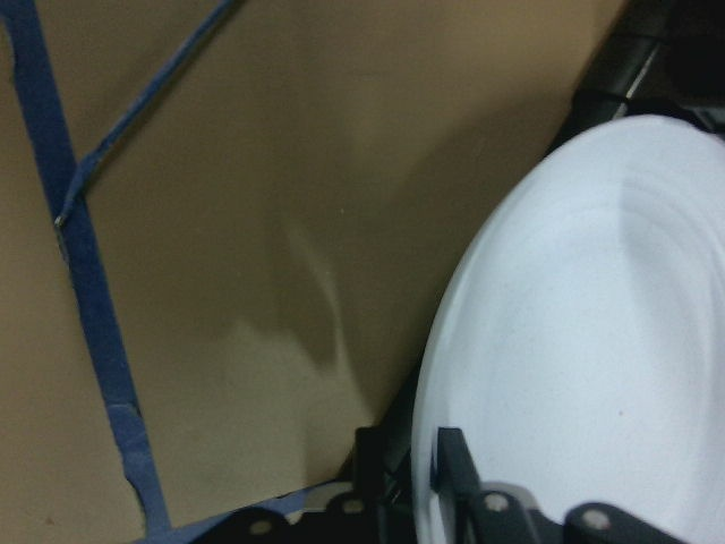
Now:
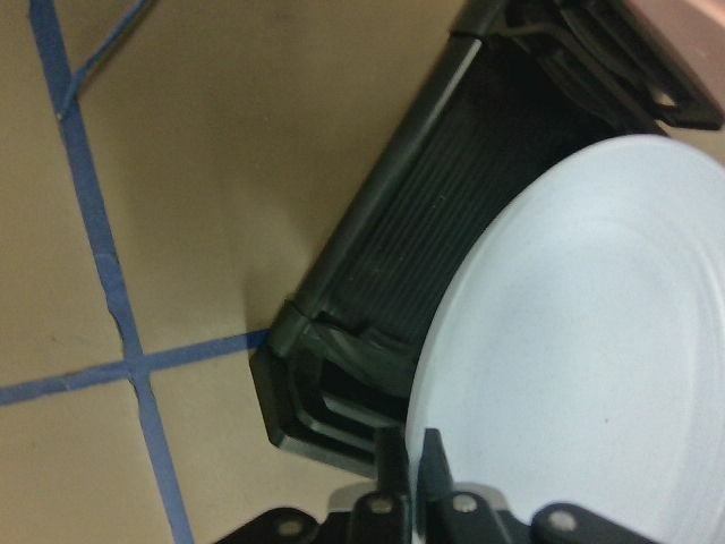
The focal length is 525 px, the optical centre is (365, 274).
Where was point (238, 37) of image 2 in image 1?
[310, 104]
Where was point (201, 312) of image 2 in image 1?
[249, 466]
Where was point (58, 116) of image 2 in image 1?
[57, 221]
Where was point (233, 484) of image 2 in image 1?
out of view
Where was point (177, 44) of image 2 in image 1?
[227, 116]
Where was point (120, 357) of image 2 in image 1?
[141, 535]
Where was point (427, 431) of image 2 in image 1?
on the gripper
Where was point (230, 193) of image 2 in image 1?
[293, 310]
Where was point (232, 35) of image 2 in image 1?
[303, 101]
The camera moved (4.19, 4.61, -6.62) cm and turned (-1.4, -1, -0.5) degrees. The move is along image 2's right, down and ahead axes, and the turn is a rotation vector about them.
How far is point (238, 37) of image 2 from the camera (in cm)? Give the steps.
In image 1: (310, 104)
Lens distortion: small
Corrected for the turn = (310, 104) rotated by (1.4, 1, 0.5) degrees = (320, 90)
Parallax in x = 320 − 238 = 82 px
Pixels from centre = 320 − 365 = -45 px
Depth = (focal length × move right − pixels from centre × move ahead) ÷ parallax = (525 × 4.19 − (-45) × (-6.62)) ÷ 82 = (2199.75 − 297.9) ÷ 82 = 1901.85 ÷ 82 = 23.2 cm
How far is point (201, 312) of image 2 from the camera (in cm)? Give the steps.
In image 1: (249, 466)
Lens distortion: small
Corrected for the turn = (249, 466) rotated by (1.4, 1, 0.5) degrees = (258, 450)
Parallax in y = 450 − 312 = 138 px
Pixels from centre = 450 − 274 = 176 px
Depth = (focal length × move down − pixels from centre × move ahead) ÷ parallax = (525 × 4.61 − 176 × (-6.62)) ÷ 138 = (2420.25 − (-1165.12)) ÷ 138 = 3585.37 ÷ 138 = 26.0 cm
